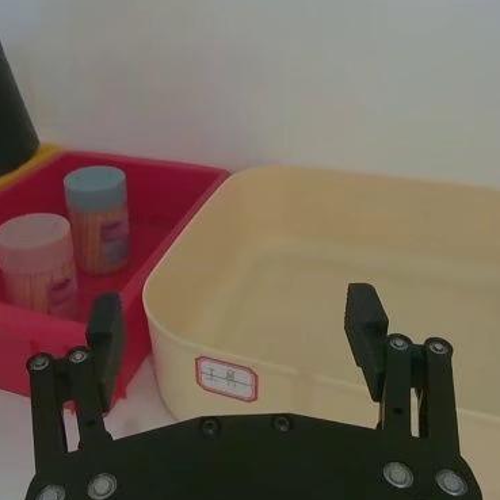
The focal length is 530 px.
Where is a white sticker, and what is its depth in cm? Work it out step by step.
Pixel: (228, 380)
Opposite edges: (196, 372), (258, 387)
Apparent span = √((258 − 196)² + (387 − 372)²) = 64 px
True span ≈ 3.2 cm
Distance = focal length × true span / apparent span = 530 × 3.2 / 64 = 26.5 cm
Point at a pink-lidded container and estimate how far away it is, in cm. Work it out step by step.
Pixel: (34, 241)
Opposite edges: (2, 273), (73, 264)
Apparent span = √((73 − 2)² + (273 − 264)²) = 72 px
True span ≈ 4.5 cm
Distance = focal length × true span / apparent span = 530 × 4.5 / 72 = 33.1 cm
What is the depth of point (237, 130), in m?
0.481
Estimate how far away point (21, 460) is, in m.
0.295
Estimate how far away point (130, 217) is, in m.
0.514
